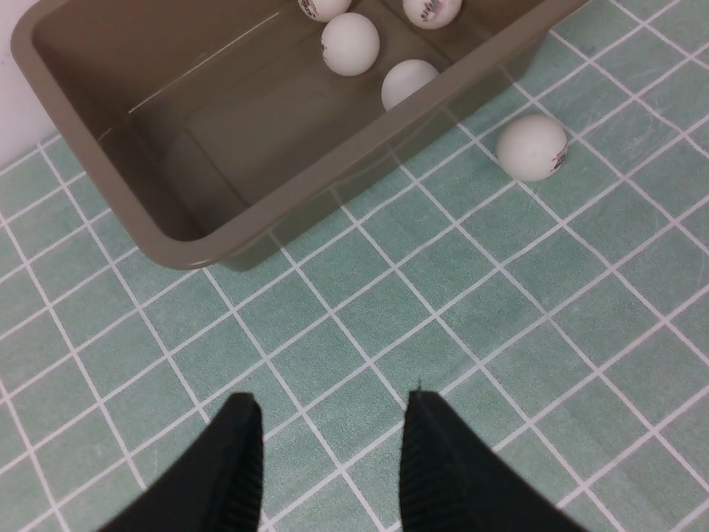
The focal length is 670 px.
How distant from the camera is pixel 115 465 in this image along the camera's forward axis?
1.239 feet

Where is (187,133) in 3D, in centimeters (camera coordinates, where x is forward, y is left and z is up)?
(47.1, 11.9, 9.5)

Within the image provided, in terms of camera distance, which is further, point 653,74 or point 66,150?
point 66,150

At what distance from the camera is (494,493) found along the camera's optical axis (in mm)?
83

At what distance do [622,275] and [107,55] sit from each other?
357 mm

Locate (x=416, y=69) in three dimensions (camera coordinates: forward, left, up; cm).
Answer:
(42.3, -3.8, 12.3)

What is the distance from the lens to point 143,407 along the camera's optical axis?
0.39 metres

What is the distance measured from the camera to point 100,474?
37.6cm

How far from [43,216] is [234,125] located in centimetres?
14.8

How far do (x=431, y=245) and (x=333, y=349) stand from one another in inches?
3.50

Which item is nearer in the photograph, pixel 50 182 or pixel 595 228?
pixel 595 228

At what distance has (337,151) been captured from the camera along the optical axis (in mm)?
344

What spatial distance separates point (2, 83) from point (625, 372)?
1.407 feet

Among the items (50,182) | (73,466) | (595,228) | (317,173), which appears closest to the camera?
(317,173)

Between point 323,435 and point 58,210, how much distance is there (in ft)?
0.81

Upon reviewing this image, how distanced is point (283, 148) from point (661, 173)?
23.8 cm

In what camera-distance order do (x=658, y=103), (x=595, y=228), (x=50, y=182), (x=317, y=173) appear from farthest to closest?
(x=50, y=182), (x=658, y=103), (x=595, y=228), (x=317, y=173)

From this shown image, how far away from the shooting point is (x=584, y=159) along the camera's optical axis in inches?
16.91

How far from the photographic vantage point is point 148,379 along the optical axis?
39.8cm

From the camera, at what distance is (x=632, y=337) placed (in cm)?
37.9

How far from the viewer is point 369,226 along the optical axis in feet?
1.40

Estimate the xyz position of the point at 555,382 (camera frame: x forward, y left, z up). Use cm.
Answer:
(37.3, -11.0, -6.4)

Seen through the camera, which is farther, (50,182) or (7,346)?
(50,182)
